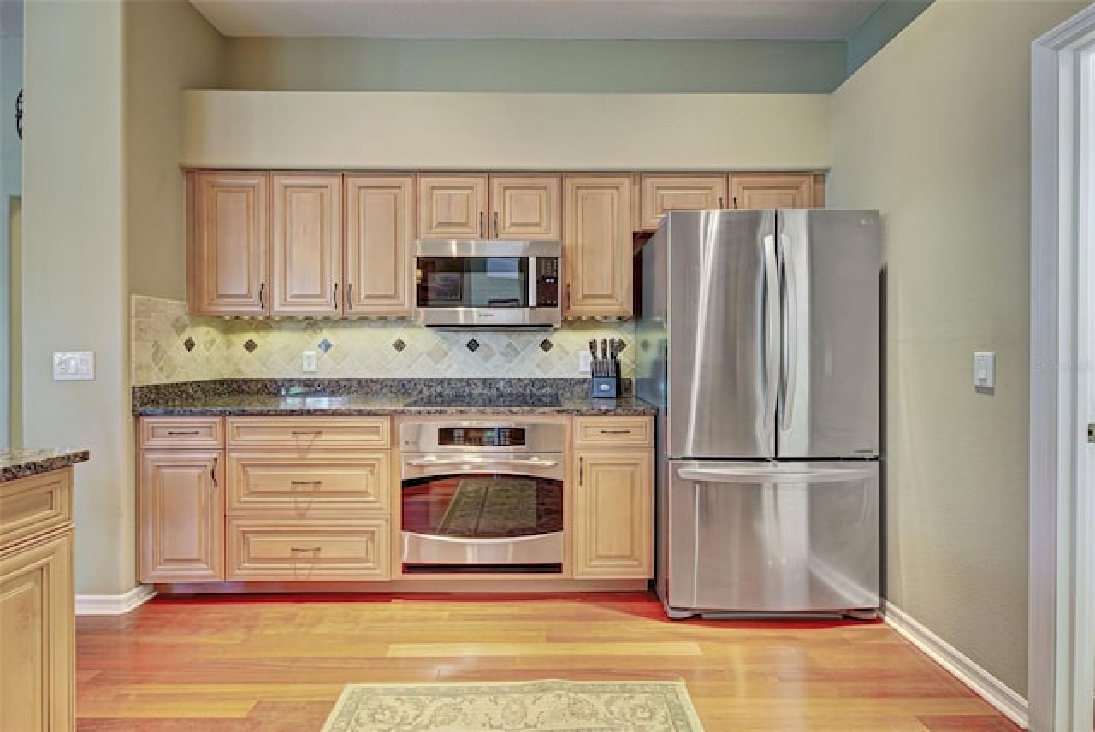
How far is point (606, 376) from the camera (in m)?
3.34
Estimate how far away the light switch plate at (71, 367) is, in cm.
268.8
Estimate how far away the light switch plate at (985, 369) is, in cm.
205.1
